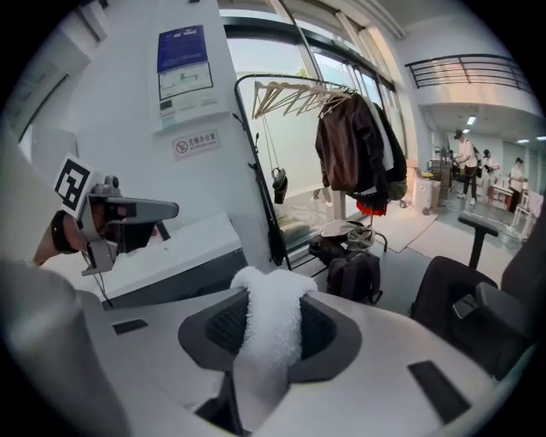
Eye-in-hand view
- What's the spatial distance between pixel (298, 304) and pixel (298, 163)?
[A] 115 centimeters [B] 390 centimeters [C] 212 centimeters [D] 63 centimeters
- [A] 115 centimeters
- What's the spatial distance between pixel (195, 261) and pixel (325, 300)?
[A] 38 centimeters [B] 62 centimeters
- [A] 38 centimeters
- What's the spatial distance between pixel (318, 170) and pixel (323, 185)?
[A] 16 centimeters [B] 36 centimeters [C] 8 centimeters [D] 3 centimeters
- [A] 16 centimeters
